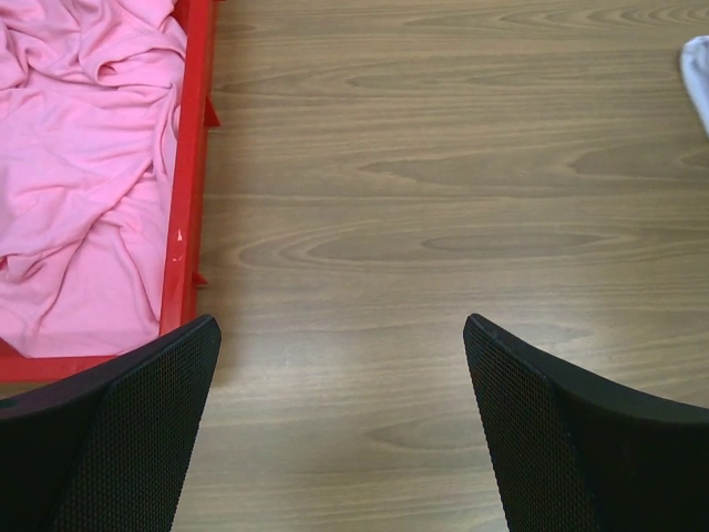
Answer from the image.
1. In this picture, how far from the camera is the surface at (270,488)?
30.7 centimeters
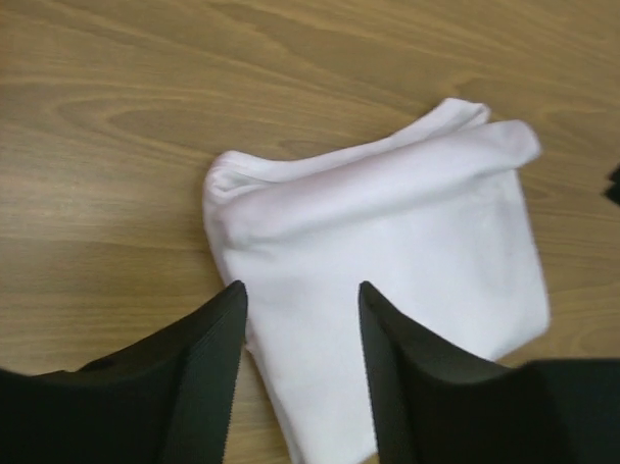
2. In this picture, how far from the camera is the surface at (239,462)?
24.1 centimeters
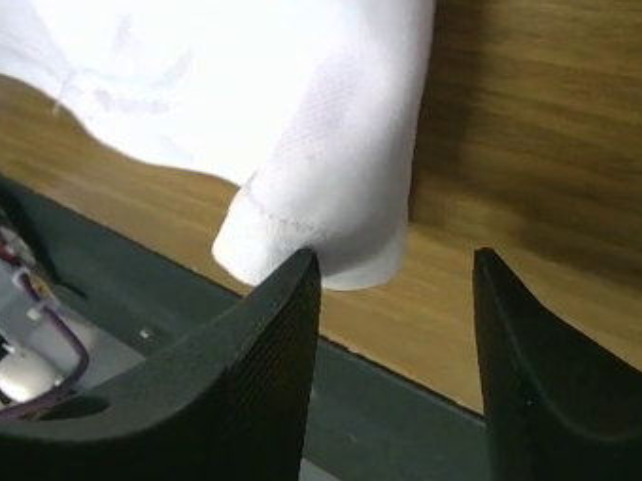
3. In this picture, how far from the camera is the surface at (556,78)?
11.4 centimeters
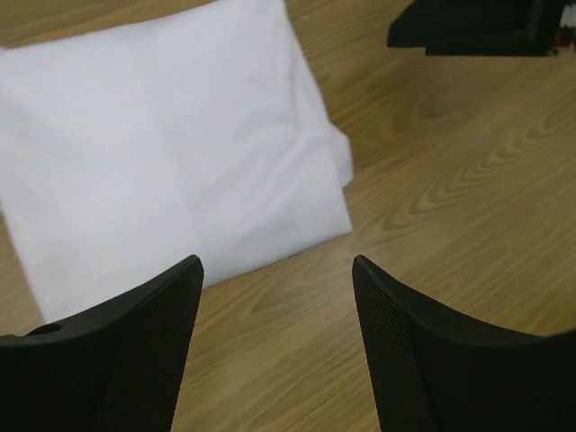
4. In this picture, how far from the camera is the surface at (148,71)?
23.9 centimeters
